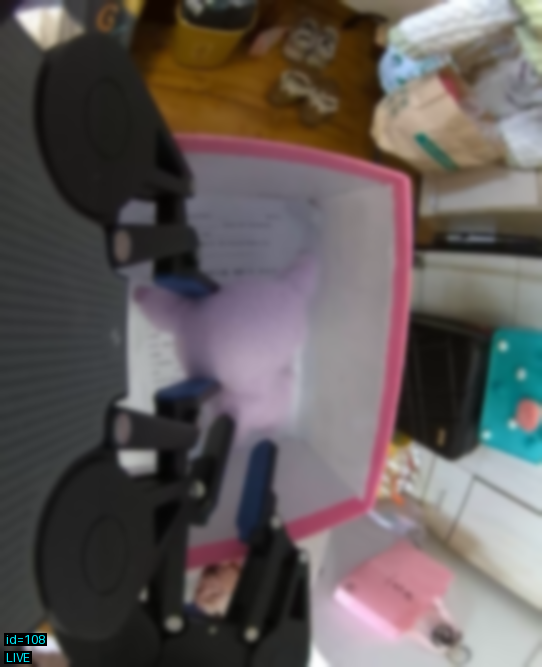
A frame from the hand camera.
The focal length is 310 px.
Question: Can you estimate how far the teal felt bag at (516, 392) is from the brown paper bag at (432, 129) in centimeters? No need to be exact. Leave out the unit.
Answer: 71

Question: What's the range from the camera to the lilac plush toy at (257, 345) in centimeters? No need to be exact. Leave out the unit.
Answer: 15

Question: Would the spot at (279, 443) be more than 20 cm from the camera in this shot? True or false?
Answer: True

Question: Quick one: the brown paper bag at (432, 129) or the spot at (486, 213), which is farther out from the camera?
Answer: spot at (486, 213)

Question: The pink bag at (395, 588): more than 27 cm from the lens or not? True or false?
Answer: True

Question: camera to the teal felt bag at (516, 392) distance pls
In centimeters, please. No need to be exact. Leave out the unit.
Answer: 55

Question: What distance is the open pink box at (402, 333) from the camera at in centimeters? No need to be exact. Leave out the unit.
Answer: 15

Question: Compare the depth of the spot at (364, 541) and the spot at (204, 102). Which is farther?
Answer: spot at (364, 541)

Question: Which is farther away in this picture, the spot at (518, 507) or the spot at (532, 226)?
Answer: spot at (532, 226)

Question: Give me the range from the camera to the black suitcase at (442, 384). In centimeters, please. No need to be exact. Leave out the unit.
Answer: 71

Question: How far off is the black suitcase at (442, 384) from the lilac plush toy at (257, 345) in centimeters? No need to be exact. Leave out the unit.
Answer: 70

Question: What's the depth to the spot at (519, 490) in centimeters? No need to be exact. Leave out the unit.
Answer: 65

